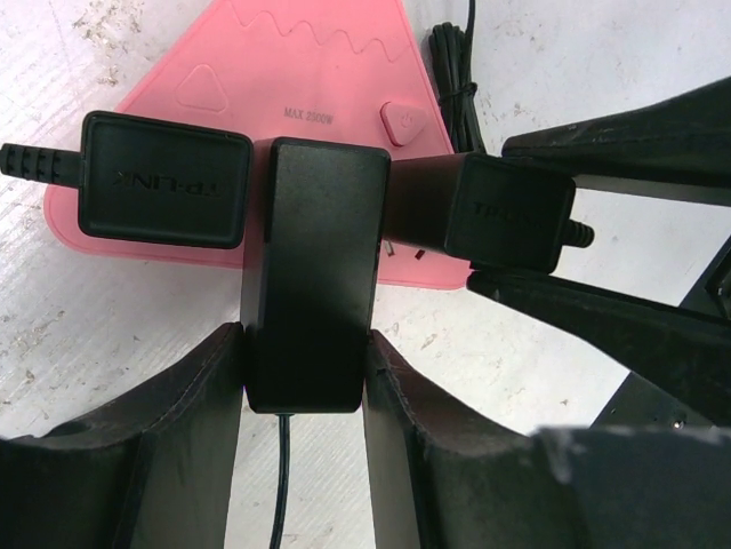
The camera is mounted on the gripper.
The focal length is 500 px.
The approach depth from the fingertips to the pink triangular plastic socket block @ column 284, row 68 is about 6 cm.
